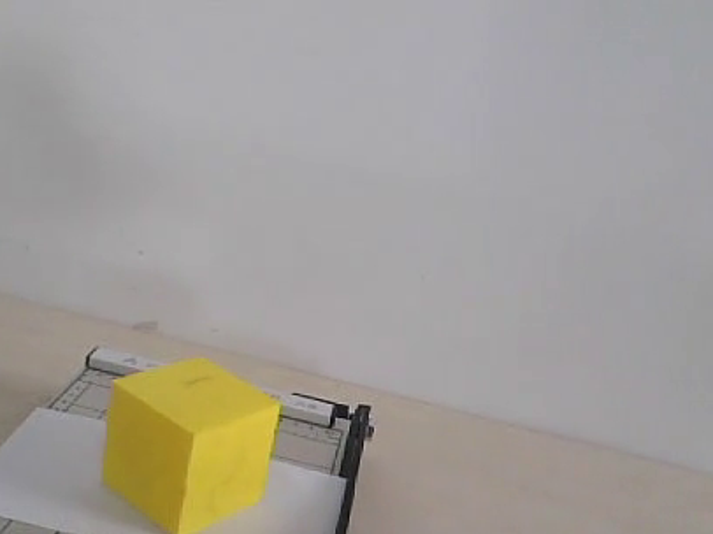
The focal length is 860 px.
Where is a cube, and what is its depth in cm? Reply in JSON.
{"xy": [190, 445], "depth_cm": 39.6}
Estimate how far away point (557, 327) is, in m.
0.64
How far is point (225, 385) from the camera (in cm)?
43.8
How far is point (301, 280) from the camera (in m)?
0.67
